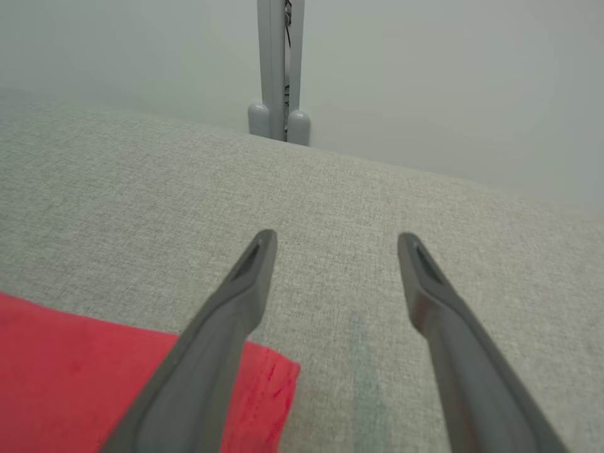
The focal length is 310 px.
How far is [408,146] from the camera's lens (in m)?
0.50

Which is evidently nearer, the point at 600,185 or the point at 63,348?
the point at 63,348

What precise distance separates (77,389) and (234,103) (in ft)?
1.65

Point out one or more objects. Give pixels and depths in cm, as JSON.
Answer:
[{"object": "wall", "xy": [506, 82], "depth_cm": 38.5}, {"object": "grey post", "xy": [279, 70], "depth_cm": 48.2}]

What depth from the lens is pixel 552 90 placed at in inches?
14.65

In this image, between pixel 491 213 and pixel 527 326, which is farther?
pixel 491 213

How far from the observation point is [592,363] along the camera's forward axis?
0.449 ft

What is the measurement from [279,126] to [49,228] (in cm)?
42.5

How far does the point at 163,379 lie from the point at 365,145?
0.52m

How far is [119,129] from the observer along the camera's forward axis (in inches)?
10.01

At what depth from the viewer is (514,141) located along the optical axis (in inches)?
17.29

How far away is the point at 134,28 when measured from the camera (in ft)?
1.62

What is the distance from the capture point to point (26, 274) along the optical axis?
154 mm

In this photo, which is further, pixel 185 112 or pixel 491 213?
pixel 185 112

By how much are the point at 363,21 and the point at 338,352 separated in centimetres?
42.1

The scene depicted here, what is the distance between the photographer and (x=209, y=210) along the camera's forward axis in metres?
0.19

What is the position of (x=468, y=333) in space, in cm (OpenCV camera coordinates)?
(3.8, 2.5, 6.6)

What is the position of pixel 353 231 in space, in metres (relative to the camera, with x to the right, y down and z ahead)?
(0.032, 0.003, 0.188)
